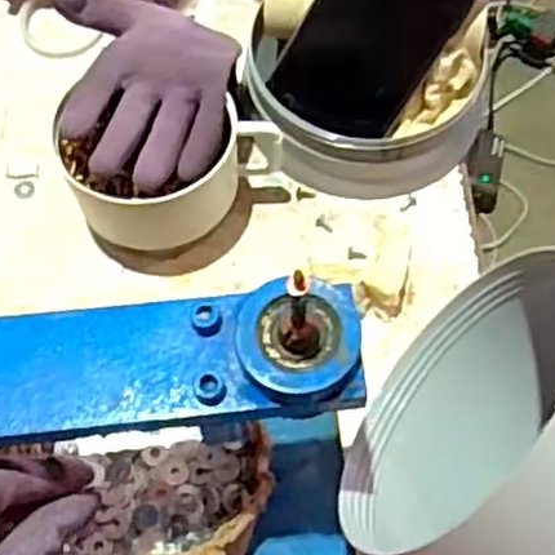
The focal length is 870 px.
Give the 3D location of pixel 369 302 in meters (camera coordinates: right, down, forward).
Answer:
(0.057, 0.016, 0.538)

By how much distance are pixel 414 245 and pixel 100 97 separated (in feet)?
0.722

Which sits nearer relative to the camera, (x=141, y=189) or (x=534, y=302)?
(x=534, y=302)

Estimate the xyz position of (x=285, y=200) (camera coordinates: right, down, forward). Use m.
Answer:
(0.006, -0.051, 0.579)

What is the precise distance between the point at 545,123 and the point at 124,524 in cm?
112.4

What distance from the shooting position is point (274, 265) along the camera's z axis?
55.8cm

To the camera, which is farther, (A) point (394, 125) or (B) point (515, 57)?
(B) point (515, 57)

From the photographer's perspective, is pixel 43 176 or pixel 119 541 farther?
pixel 43 176

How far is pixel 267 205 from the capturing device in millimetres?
577

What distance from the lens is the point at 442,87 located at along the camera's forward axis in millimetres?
552

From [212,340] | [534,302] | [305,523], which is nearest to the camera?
[212,340]

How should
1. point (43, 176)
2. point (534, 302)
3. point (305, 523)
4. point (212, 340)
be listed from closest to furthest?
point (212, 340)
point (534, 302)
point (305, 523)
point (43, 176)

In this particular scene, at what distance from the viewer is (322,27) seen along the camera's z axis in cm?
53.8

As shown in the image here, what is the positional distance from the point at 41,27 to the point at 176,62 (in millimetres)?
164

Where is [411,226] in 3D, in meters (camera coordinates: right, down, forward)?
(0.089, -0.034, 0.572)

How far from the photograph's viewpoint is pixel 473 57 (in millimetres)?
547

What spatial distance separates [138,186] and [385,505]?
225 mm

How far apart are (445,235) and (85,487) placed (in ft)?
0.956

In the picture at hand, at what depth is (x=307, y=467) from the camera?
49.3 centimetres

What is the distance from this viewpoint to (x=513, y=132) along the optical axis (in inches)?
53.62

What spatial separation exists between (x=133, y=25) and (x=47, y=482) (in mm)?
296

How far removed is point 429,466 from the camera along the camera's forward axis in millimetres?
469

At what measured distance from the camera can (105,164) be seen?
0.498m
